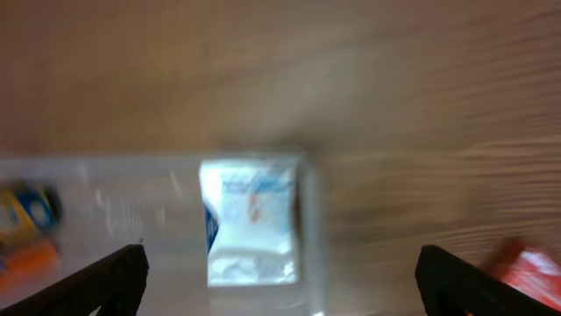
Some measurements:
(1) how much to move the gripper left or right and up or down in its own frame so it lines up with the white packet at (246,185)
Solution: left 2.5cm, down 4.2cm
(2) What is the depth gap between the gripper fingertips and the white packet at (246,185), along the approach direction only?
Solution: approximately 12.1cm
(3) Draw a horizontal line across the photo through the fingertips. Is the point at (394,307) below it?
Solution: yes
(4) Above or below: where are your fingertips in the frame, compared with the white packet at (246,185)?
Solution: below
